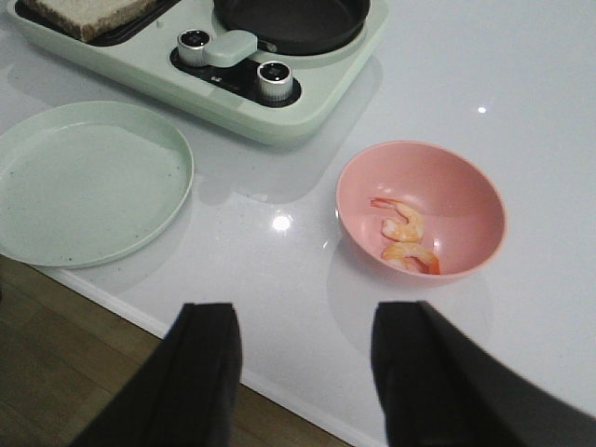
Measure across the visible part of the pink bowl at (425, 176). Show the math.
Real size ≈ 13.1 cm
Edges: (345, 168), (496, 250)
Size in the image = √((496 - 345)² + (250 - 168)²) = 172 px
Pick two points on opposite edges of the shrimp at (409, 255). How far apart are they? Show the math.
Real size ≈ 4.6 cm
Edges: (383, 251), (439, 261)
Size in the image = √((439 - 383)² + (261 - 251)²) = 57 px
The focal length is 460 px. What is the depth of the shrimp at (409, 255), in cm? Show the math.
Depth = focal length · real size / size in the image = 460 · 4.6 / 57 = 37.1 cm
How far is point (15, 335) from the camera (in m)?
1.09
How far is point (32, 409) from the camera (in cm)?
100.0
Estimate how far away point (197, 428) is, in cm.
7.6
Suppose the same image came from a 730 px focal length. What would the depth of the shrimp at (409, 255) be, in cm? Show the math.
Depth = focal length · real size / size in the image = 730 · 4.6 / 57 = 58.9 cm
